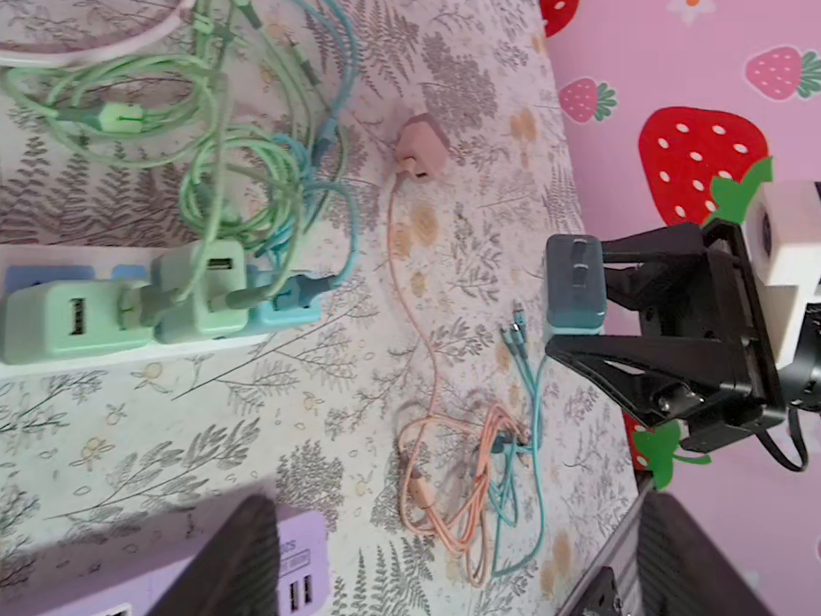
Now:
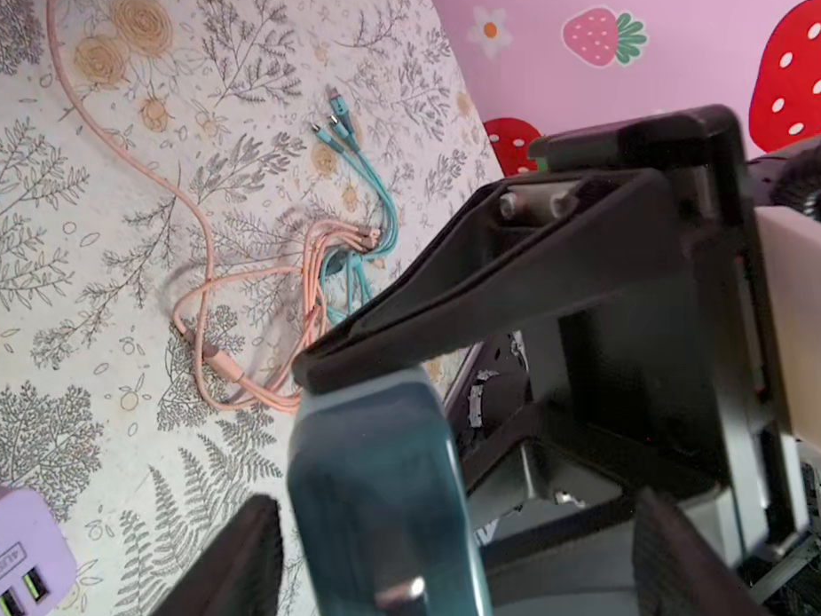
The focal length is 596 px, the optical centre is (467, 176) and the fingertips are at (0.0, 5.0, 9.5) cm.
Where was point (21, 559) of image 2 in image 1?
[306, 564]
